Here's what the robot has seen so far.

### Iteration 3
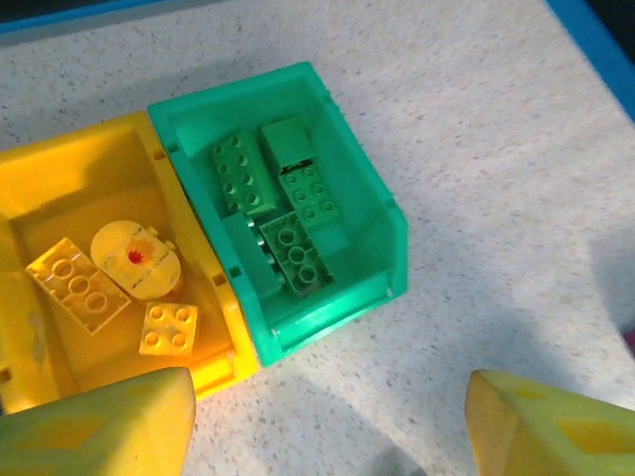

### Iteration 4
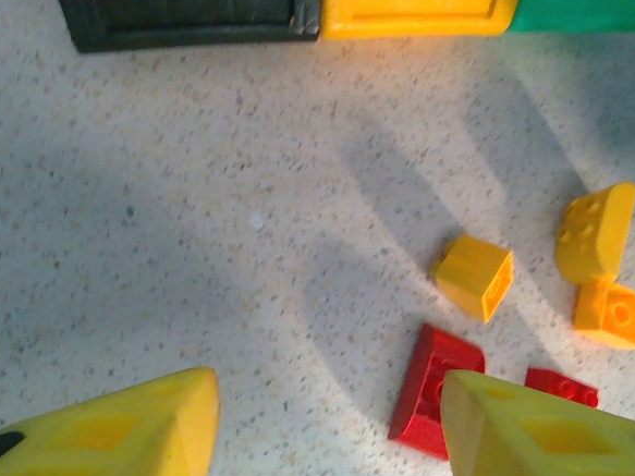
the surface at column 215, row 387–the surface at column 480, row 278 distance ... 167 millimeters
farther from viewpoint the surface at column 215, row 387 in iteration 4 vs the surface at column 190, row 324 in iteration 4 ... The surface at column 190, row 324 in iteration 4
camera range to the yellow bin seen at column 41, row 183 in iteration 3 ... 272 millimeters
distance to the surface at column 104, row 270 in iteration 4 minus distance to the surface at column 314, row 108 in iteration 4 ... -44 millimeters
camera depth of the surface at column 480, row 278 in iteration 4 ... 219 millimeters
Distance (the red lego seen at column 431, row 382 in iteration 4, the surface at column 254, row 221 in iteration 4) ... 122 millimeters
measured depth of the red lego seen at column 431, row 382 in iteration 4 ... 208 millimeters
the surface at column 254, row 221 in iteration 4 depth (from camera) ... 227 millimeters
